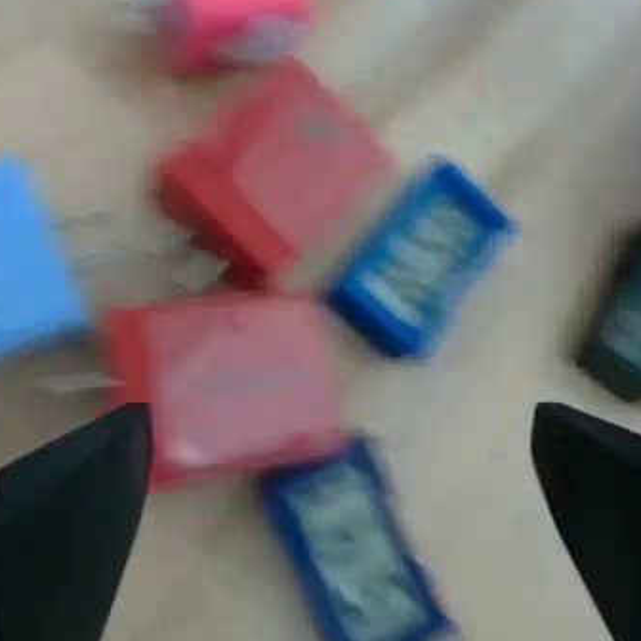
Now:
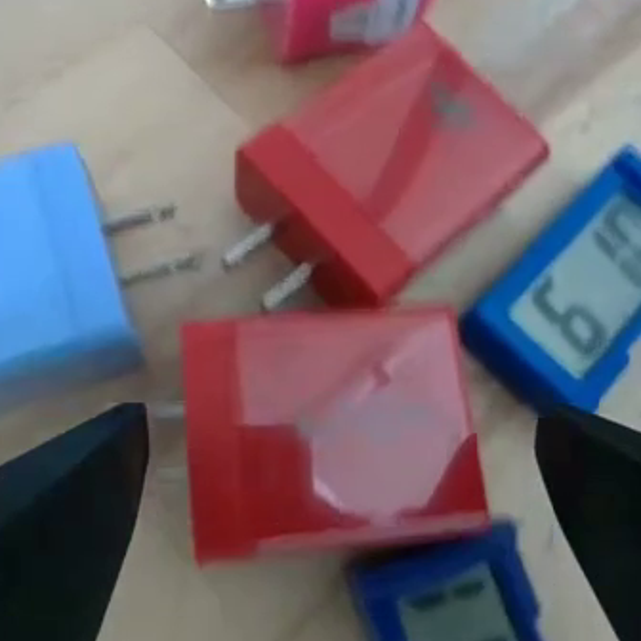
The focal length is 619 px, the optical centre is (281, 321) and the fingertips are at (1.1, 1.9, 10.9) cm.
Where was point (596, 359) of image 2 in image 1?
[426, 314]
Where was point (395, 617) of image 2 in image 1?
[289, 510]
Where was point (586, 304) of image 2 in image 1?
[419, 274]
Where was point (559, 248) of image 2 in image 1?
[398, 235]
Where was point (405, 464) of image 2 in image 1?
[286, 407]
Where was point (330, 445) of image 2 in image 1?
[231, 398]
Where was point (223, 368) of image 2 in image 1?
[156, 345]
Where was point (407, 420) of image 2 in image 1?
[287, 378]
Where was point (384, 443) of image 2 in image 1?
[277, 391]
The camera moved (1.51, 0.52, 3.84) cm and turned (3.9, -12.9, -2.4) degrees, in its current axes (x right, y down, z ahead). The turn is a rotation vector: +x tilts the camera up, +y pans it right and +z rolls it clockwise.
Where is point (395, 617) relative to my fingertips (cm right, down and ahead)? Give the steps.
Same point in image 1: (289, 510)
Lens distortion: small
Without the rotation = (289, 510) rotated by (-3.9, 12.9, 2.4) degrees = (424, 566)
Parallax in y = 566 - 617 = -51 px
Pixels from centre = 566 - 321 = 245 px
Depth = (focal length * move down - pixels from centre * move ahead) / parallax = (619 * 0.52 - 245 * 3.84) / (-51) = (321.88 - 940.8) / (-51) = -618.92 / (-51) = 12.1 cm
Right of the camera = (x - centre x) * depth / focal length = (395 - 281) * 12.1 / 619 = 2.2 cm
Down from the camera = (y - centre y) * depth / focal length = (617 - 321) * 12.1 / 619 = 5.8 cm
Offset = (right, down, depth) - fingertips = (2.2, 5.8, 12.1) - (1.1, 1.9, 10.9) = (1.1, 3.9, 1.2) cm
Would closing now pinch that exact spot? no
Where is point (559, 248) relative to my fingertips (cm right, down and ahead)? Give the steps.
Same point in image 1: (398, 235)
Lens distortion: small
Without the rotation = (398, 235) rotated by (-3.9, 12.9, 2.4) degrees = (553, 281)
Parallax in y = 281 - 248 = 33 px
Pixels from centre = 281 - 321 = -40 px
Depth = (focal length * move down - pixels from centre * move ahead) / parallax = (619 * 0.52 - (-40) * 3.84) / 33 = (321.88 - (-153.6)) / 33 = 475.48 / 33 = 14.4 cm
Right of the camera = (x - centre x) * depth / focal length = (559 - 281) * 14.4 / 619 = 6.5 cm
Down from the camera = (y - centre y) * depth / focal length = (248 - 321) * 14.4 / 619 = -1.7 cm
Offset = (right, down, depth) - fingertips = (6.5, -1.7, 14.4) - (1.1, 1.9, 10.9) = (5.4, -3.6, 3.5) cm
Would closing now pinch that exact spot? no
